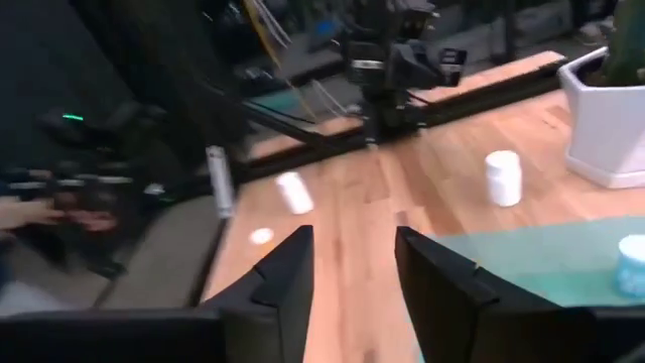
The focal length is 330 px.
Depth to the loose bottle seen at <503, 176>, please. The depth is 42.7 centimeters.
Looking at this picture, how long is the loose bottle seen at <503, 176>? I'd say 8.0 centimeters.
